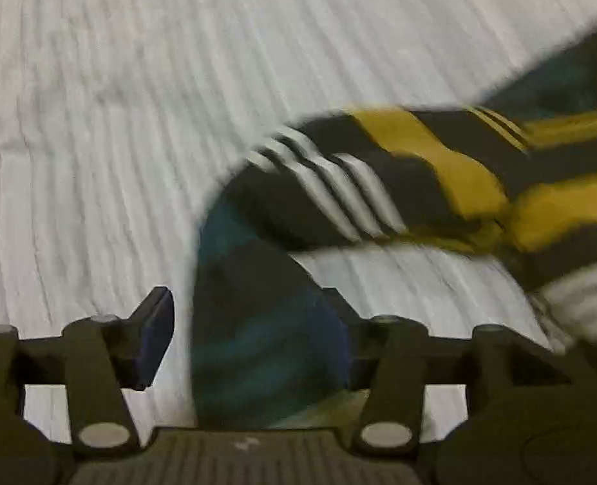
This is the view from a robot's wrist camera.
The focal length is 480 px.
<question>State how much farther from the camera pixel [377, 8] is than pixel [84, 431].
A) 0.47m B) 0.25m</question>
<answer>B</answer>
<question>State how much farther from the camera pixel [70, 75] is than pixel [2, 281].
A) 0.16m B) 0.05m C) 0.09m D) 0.03m</question>
<answer>B</answer>
<question>State how much farther from the camera pixel [111, 133] is than pixel [279, 462].
A) 0.25m B) 0.37m</question>
<answer>A</answer>
<question>For this image, determine the depth of pixel [177, 205].
A) 0.17m B) 0.10m C) 0.28m D) 0.48m</question>
<answer>C</answer>
